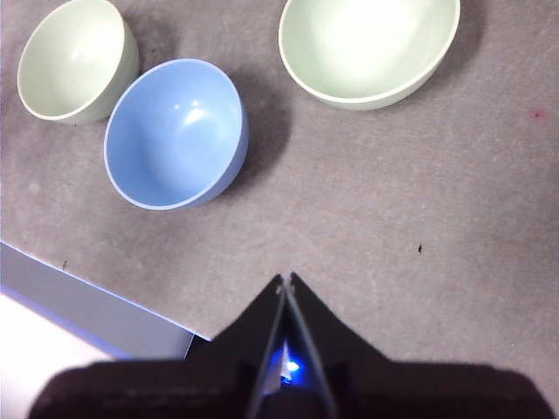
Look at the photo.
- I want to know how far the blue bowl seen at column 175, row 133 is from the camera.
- 39.6 centimetres
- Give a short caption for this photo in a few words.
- Gripper above a table with three bowls
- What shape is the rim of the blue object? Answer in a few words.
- Round
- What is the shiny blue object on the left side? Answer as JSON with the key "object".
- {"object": "bowl"}
